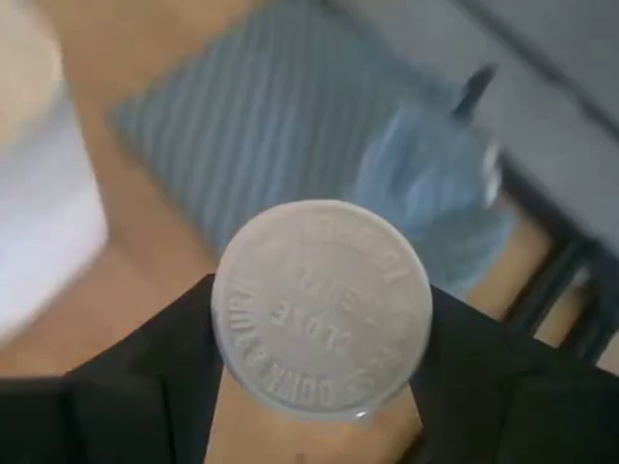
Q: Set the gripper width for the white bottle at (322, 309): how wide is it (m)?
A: ~0.043 m
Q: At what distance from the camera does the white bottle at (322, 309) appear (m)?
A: ~0.087 m
